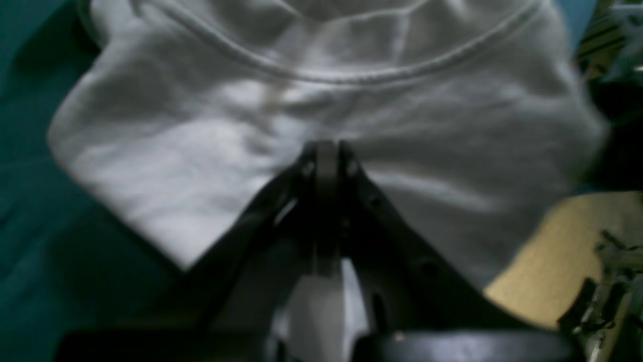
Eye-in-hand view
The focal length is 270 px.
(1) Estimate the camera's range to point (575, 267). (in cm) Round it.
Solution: approximately 132 cm
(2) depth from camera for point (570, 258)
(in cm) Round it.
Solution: approximately 131 cm
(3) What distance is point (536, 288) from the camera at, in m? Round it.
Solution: approximately 1.23 m
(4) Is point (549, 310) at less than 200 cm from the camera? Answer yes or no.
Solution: yes
